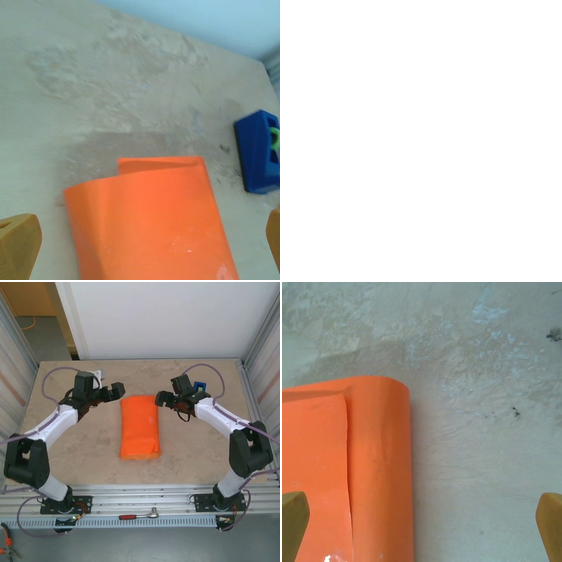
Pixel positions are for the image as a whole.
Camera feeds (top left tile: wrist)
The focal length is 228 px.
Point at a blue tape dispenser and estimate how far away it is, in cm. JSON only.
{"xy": [259, 152], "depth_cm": 42.2}
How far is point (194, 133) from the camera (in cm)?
40.7
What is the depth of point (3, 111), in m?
0.25
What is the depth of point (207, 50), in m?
0.54
